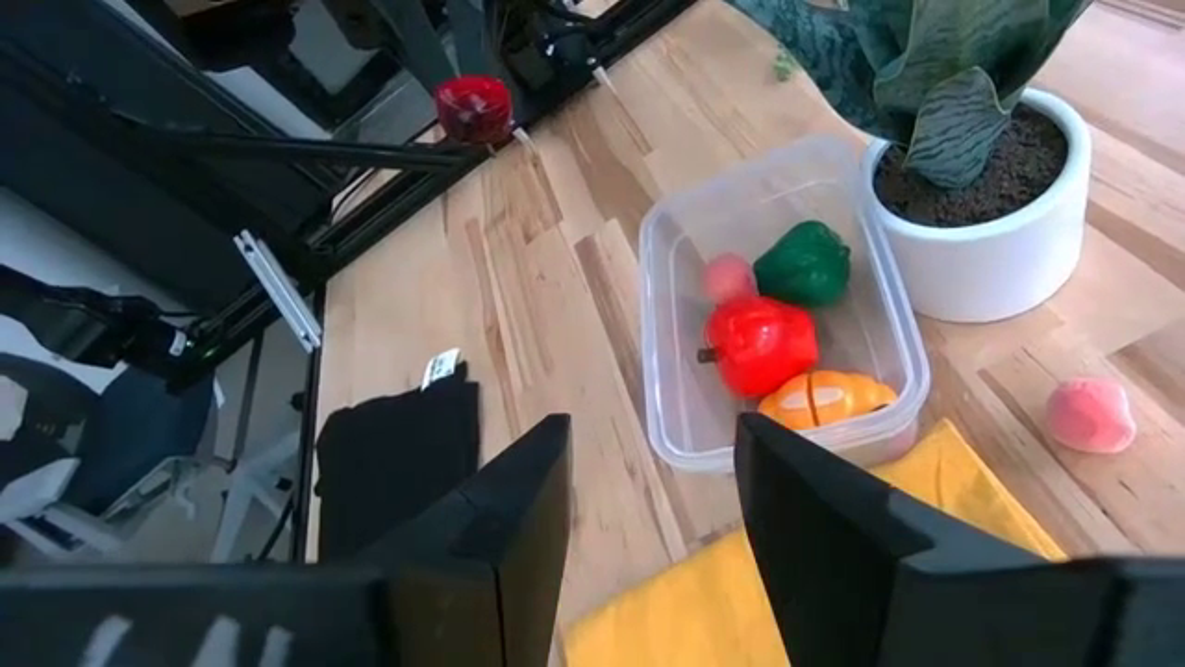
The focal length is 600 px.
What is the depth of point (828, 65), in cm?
24.6
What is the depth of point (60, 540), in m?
1.417
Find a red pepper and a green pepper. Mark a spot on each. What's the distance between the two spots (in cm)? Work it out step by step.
Red pepper: pixel (760, 332), depth ≈ 31.8 cm
Green pepper: pixel (804, 267), depth ≈ 33.8 cm
Gap across the image ≈ 4.7 cm
Depth gap = 33.8 − 31.8 = 2.0 cm
Distance = √(gap across the image² + depth gap²) = √(4.7² + 2.0²) = 5.1 cm
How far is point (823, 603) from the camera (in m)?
0.073
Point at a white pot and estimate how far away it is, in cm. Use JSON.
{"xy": [985, 269], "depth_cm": 27.6}
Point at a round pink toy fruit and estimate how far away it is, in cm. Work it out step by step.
Pixel: (1087, 414)
Opposite edges: (1091, 378), (1091, 451)
Size in pixels = 451 − 378 = 73 px
Real size ≈ 3.0 cm
Depth = focal length × real size ÷ size in pixels = 600 × 3.0 ÷ 73 = 24.7 cm
